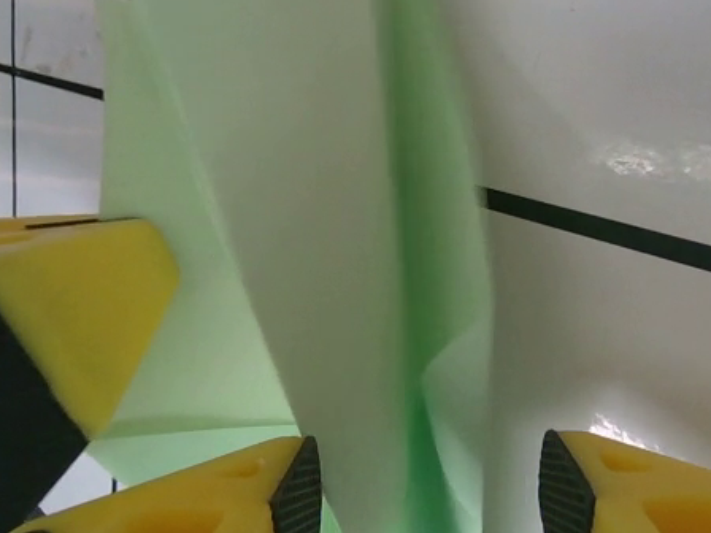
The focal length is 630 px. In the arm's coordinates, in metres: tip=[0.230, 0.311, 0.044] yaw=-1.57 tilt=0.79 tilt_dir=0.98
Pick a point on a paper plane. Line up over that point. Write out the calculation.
Paper plane: at (307, 165)
Where the gripper would land: (540, 408)
Offset right in the image: about -0.030 m
Offset up in the image: about 0.046 m
Image right, in the arm's axes = (cos(yaw), sin(yaw)) = (cos(-1.57), sin(-1.57)) = (0.001, -1.000)
Image up, in the arm's axes = (-sin(yaw), cos(yaw)) = (1.000, 0.001)
Move = offset right * image right + offset up * image up = -0.030 * (0.001, -1.000) + 0.046 * (1.000, 0.001) = (0.046, 0.030) m
Target = tip + move = (0.230, 0.311) + (0.046, 0.030) = (0.276, 0.341) m
Distance to move = sqrt(0.046^2 + 0.030^2) = 0.055 m
Lined up before moving (within 0.02 m)? 0.055 >= 0.02, so no
